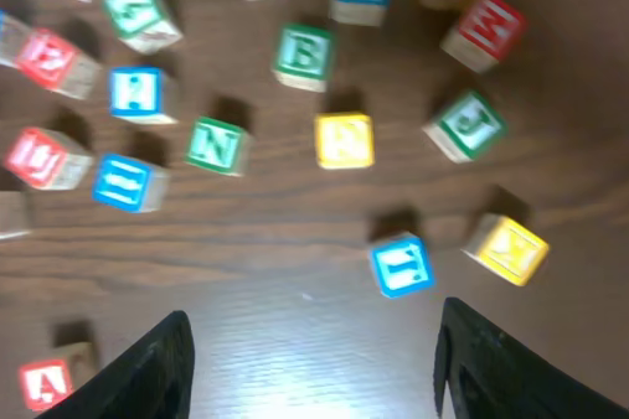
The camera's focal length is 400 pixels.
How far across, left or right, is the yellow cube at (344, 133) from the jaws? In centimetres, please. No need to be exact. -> About 2 centimetres to the right.
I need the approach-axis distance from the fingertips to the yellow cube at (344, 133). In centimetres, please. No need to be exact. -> 16 centimetres.
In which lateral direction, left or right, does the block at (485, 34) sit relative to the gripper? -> For the block at (485, 34), it's right.
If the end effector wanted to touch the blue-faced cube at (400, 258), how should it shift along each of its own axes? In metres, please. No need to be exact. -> In the end effector's own frame, reaching the blue-faced cube at (400, 258) takes a move of 0.05 metres to the right, 0.06 metres down and 0.13 metres forward.
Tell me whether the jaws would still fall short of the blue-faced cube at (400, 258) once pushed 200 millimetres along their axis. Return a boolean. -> False
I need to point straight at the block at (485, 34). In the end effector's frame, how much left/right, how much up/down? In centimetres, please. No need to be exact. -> Aligning the claw with the block at (485, 34) in the gripper's own frame takes 10 centimetres to the right and 6 centimetres up.
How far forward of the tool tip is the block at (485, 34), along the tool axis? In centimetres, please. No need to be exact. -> 18 centimetres forward.
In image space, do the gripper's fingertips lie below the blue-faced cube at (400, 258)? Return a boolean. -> True.
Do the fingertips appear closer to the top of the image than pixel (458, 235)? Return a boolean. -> False.
